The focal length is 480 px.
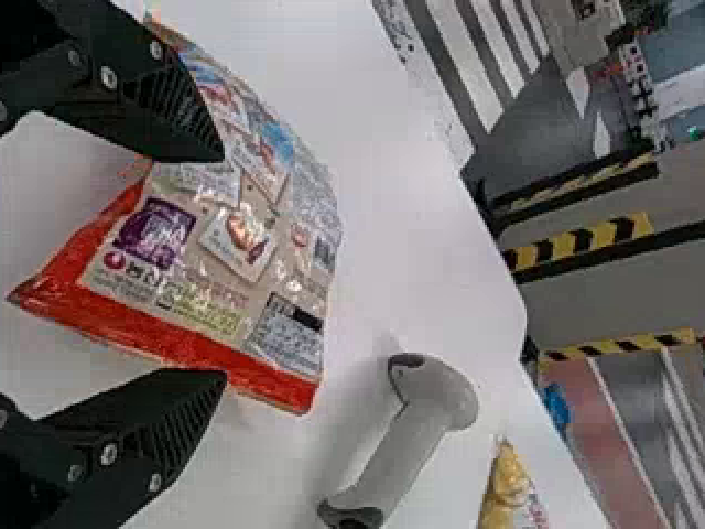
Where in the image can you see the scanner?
(410, 428)

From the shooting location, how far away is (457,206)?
635mm

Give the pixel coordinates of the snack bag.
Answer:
(232, 243)

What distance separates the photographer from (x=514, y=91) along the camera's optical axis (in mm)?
3809

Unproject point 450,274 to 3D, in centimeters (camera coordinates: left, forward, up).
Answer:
(-11.9, 57.3, -1.2)

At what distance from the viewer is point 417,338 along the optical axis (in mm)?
484

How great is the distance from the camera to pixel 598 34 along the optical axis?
546.9 cm

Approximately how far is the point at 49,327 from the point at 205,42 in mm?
241

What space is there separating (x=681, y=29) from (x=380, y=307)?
14.300m

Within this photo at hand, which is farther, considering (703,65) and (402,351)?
(703,65)

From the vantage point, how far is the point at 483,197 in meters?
2.680

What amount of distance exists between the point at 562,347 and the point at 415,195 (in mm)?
2298

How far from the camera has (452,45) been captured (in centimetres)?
294.7

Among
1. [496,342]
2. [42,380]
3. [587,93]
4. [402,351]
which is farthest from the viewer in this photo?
[587,93]

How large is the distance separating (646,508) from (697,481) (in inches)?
124.55

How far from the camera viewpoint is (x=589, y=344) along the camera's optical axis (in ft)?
8.000

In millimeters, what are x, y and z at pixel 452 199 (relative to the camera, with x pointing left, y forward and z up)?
(-134, 627, 86)

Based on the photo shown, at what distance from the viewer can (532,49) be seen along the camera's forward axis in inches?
184.09

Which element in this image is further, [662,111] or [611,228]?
[662,111]
